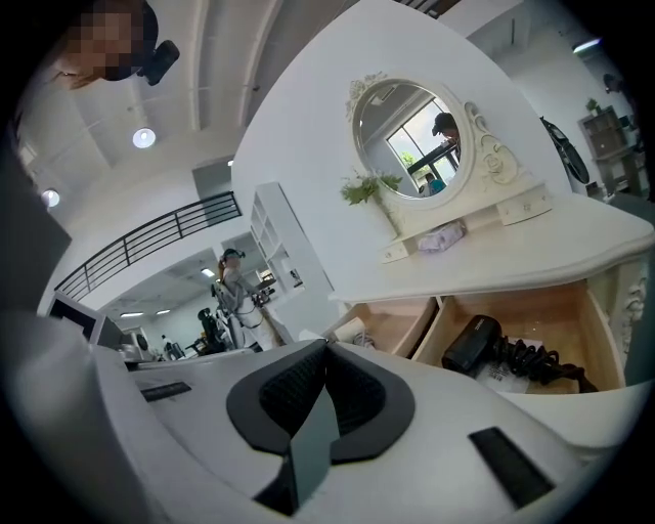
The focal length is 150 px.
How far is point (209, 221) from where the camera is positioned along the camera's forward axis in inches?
121.48

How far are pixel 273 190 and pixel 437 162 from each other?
4.681 ft

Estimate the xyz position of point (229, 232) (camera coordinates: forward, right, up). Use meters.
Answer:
(3.173, -2.268, 0.652)

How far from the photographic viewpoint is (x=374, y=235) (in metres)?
0.867

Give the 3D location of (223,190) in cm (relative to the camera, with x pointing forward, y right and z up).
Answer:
(352.2, -285.3, 191.7)

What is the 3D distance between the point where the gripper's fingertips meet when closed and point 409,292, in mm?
328

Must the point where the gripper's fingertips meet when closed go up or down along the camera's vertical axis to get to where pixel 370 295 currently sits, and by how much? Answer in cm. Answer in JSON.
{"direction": "down", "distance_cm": 5.4}

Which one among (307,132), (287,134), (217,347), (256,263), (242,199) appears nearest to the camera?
(307,132)

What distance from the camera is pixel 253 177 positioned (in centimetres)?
195.7

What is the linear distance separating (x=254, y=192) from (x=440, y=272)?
5.550 feet

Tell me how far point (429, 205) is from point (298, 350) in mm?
698

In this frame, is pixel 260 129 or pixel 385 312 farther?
pixel 260 129

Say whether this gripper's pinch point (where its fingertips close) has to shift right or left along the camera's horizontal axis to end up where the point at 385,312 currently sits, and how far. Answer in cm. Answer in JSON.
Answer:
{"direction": "right", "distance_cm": 22.1}

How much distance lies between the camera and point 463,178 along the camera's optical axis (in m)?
0.408

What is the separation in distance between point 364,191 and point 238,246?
367.7 centimetres

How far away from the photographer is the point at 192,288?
153.44 inches

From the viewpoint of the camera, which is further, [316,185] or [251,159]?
[251,159]

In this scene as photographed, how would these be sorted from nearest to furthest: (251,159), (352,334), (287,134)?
(352,334), (287,134), (251,159)

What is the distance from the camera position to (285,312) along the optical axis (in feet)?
4.112

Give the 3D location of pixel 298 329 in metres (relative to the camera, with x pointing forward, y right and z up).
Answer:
(1.268, -0.261, -0.593)

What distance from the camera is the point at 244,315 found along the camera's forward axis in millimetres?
1458

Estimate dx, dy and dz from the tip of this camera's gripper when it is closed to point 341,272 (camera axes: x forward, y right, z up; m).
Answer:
(1.197, 0.117, -0.046)

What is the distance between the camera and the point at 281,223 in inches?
55.91

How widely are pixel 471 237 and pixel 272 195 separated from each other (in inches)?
61.82

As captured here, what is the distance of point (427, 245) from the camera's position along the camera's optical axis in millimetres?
492

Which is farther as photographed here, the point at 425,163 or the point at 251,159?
the point at 251,159

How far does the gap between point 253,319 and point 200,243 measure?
262.0 cm
